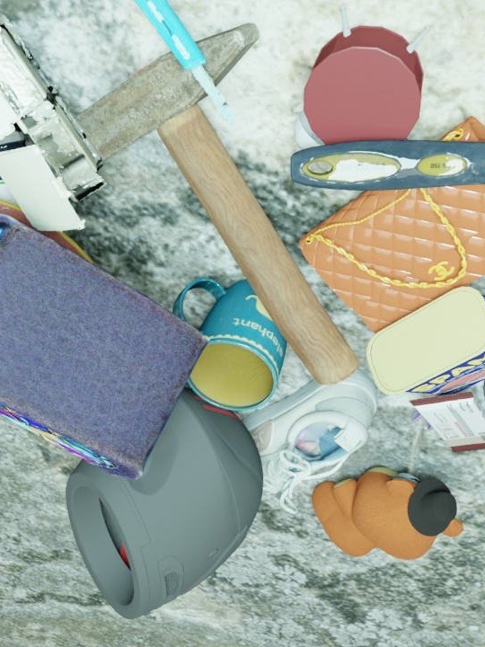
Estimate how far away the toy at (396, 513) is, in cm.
87.4
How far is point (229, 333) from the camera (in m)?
0.698
